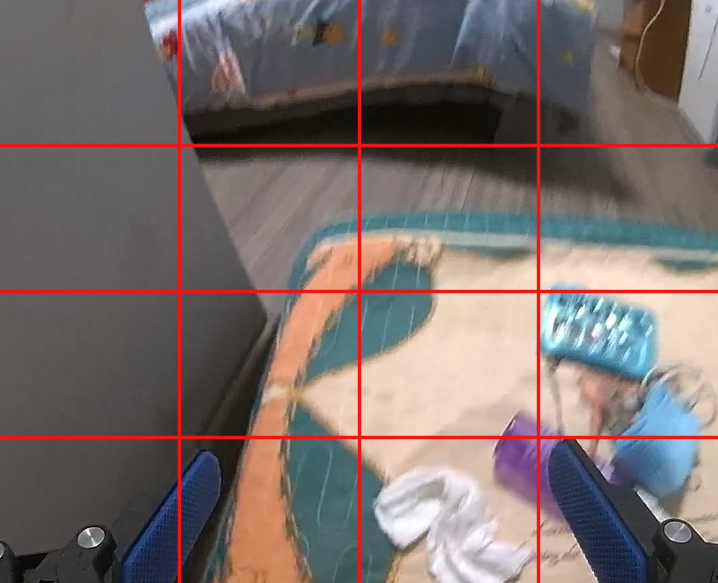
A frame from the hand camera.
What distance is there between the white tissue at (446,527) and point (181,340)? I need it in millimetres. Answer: I'd say 323 mm.
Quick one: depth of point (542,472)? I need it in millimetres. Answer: Approximately 197 mm.
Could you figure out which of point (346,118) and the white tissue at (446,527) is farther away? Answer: point (346,118)
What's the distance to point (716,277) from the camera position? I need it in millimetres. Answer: Close to 279 mm.
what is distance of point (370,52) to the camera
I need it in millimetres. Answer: 857 mm.
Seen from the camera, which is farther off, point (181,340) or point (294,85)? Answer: That's point (294,85).
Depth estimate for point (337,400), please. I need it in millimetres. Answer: About 277 mm from the camera.
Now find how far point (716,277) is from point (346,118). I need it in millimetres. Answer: Somewhere around 1144 mm.
